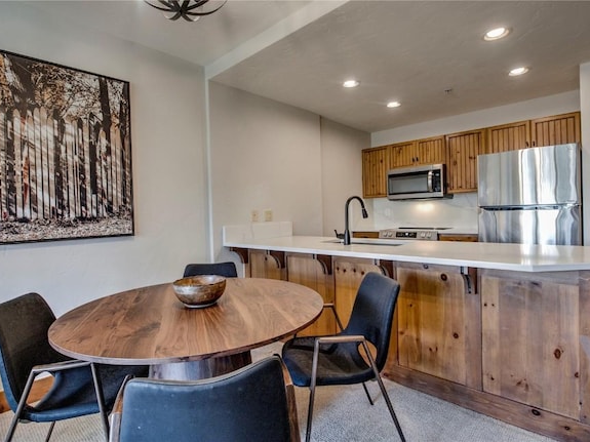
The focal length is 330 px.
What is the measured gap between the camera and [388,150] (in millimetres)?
4939

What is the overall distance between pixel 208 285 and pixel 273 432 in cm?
79

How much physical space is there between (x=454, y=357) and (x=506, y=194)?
7.03 ft

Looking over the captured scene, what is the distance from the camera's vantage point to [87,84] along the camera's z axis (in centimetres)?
239

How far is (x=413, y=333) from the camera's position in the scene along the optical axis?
2.18 metres

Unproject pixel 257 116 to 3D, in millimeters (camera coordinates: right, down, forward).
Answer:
(-410, -1130, 3549)

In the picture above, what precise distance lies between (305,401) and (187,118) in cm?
251

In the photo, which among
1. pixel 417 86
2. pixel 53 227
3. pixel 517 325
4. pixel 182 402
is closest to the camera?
pixel 182 402

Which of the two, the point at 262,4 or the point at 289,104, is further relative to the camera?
the point at 289,104

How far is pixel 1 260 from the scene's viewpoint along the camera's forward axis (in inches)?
80.0

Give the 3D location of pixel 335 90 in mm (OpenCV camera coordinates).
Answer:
(422, -1374, 3466)

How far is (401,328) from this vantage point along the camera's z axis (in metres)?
2.24

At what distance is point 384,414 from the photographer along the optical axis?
1.90m

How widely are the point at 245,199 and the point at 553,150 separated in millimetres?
2961

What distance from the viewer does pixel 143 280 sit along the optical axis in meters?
2.70

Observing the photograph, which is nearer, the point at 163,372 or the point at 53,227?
the point at 163,372

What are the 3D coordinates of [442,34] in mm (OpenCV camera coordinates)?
(1072, -1355, 2385)

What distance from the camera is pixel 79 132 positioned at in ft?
7.66

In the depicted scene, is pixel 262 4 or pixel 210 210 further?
pixel 210 210

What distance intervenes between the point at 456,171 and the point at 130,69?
3842 mm

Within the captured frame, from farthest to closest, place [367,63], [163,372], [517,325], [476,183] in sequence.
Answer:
[476,183] > [367,63] > [517,325] > [163,372]

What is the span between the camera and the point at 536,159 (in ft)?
10.4

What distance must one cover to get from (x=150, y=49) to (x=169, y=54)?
0.17 meters
